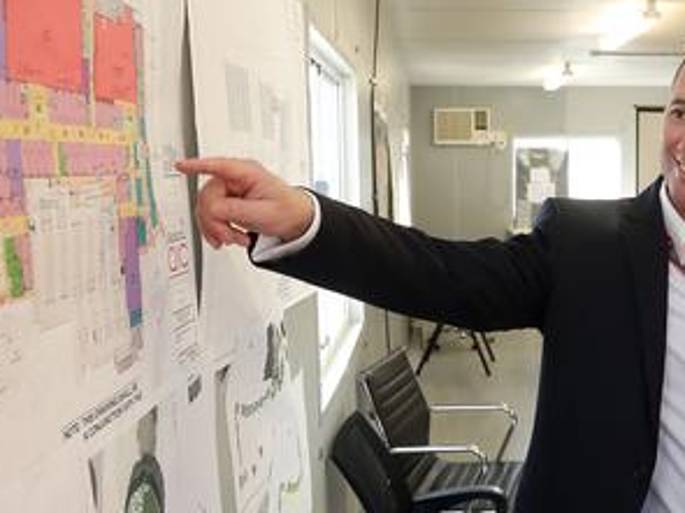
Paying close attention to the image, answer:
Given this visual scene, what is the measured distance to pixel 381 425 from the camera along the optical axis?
253 centimetres

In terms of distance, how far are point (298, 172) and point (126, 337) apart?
636mm

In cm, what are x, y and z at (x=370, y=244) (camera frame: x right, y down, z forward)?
(5, -2, 98)

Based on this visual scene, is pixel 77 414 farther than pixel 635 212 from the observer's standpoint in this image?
No

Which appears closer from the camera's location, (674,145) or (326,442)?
(674,145)

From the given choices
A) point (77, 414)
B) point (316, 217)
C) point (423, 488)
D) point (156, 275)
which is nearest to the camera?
point (77, 414)

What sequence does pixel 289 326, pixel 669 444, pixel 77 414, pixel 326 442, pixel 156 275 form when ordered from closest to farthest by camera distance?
pixel 77 414
pixel 156 275
pixel 669 444
pixel 289 326
pixel 326 442

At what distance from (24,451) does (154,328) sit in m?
0.21

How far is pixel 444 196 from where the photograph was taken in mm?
8351

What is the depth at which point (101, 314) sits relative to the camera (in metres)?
0.61

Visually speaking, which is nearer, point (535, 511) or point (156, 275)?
point (156, 275)

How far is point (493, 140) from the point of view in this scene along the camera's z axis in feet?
26.8

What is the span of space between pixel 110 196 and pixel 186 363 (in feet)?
0.78

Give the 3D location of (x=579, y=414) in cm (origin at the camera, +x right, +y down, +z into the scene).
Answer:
(44, 29, 115)

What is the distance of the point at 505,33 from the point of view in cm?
518

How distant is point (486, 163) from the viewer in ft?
27.2

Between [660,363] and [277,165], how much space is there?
0.77 metres

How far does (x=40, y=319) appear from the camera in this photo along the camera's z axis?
0.53 meters

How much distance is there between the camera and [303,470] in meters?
1.39

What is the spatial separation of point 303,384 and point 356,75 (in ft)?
5.29

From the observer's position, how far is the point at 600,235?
3.90 ft

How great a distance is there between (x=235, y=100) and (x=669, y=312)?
2.86 feet

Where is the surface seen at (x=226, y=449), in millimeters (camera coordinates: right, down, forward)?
(-144, 257, 949)
